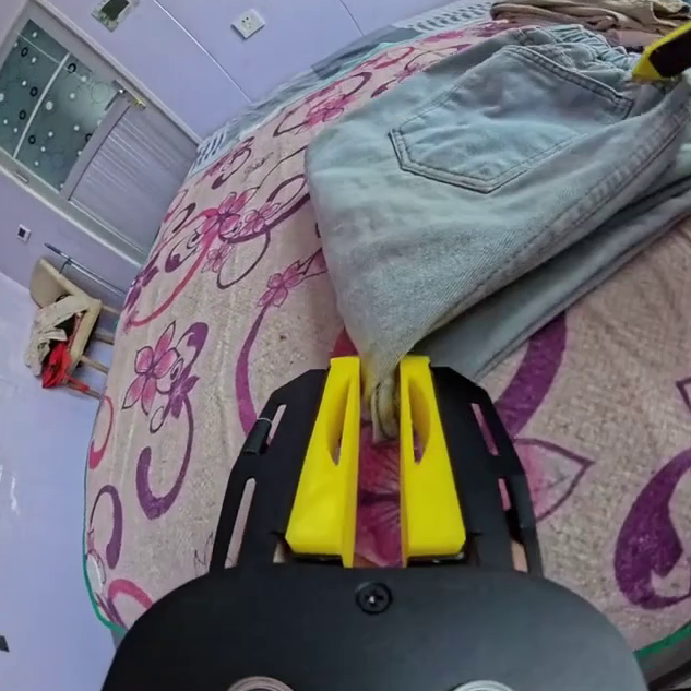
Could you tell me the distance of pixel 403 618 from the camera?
4.0 centimetres

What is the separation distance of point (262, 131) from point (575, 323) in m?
0.878

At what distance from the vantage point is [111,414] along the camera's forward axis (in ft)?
1.355

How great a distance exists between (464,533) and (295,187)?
45.6 centimetres

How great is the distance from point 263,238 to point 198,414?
234 mm

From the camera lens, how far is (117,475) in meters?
0.331

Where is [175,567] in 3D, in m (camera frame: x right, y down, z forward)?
(-0.159, 0.193, 0.208)

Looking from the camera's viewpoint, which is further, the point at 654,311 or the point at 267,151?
the point at 267,151

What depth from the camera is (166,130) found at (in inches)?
45.52

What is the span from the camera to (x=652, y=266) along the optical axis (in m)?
0.122

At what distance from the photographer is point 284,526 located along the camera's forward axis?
0.064 metres

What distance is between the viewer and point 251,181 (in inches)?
20.48

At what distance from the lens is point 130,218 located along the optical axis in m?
1.515

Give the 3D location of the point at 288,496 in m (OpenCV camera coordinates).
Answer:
(-0.015, 0.038, 0.072)

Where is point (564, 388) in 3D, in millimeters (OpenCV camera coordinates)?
(112, 21, 130)

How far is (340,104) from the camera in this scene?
0.504 m

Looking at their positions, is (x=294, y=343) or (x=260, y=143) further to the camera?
(x=260, y=143)

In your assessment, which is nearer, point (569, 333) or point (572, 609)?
point (572, 609)

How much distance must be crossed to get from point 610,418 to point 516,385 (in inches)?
2.09

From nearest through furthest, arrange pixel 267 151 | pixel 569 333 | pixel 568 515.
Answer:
pixel 568 515 < pixel 569 333 < pixel 267 151

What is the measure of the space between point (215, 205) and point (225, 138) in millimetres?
704

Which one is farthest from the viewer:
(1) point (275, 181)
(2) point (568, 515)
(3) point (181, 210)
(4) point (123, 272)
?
(4) point (123, 272)

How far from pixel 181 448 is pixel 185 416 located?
34mm
